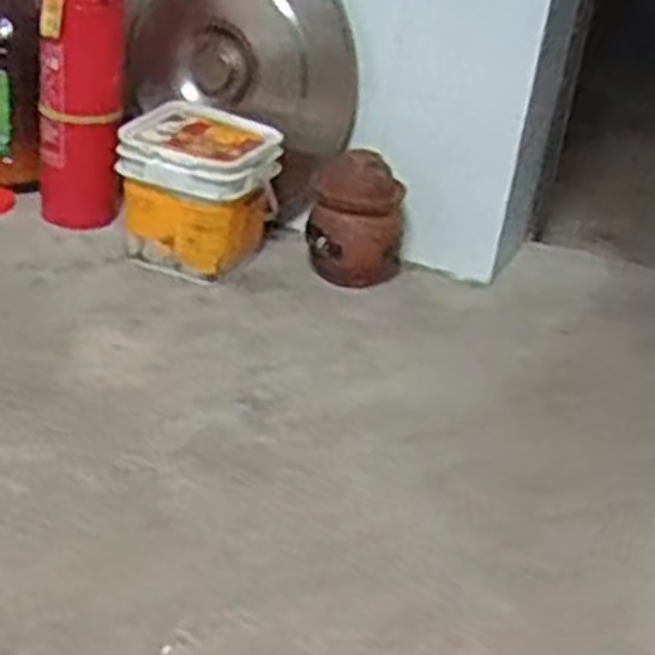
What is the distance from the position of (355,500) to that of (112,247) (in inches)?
26.47

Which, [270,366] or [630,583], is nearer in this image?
[630,583]

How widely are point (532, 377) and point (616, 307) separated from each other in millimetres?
298

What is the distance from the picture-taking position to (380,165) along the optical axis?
147.8cm

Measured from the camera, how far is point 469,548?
1098 millimetres

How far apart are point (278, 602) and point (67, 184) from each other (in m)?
0.904

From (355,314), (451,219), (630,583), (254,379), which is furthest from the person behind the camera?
(451,219)

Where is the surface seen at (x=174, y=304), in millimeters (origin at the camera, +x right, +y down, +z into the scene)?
(-219, -33, 1453)

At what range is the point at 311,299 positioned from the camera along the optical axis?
1512 mm

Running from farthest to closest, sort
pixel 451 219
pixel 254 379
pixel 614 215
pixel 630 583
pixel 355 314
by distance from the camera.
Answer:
pixel 614 215
pixel 451 219
pixel 355 314
pixel 254 379
pixel 630 583

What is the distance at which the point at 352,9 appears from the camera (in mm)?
1555

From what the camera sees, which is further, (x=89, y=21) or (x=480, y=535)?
(x=89, y=21)

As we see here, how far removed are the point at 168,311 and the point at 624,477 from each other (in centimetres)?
63.9

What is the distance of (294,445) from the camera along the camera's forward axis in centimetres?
120.9

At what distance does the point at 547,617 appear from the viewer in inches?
39.98

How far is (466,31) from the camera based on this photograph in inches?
62.23

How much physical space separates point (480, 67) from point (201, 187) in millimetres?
498

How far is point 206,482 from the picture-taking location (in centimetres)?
112.6

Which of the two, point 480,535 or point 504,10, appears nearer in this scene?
point 480,535

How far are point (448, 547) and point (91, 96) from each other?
89.7cm

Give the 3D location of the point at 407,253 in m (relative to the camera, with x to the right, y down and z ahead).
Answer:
(0.127, -0.119, 1.640)

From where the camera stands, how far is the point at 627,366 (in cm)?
148.7

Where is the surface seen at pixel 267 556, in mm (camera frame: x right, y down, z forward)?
(-61, 230, 1033)
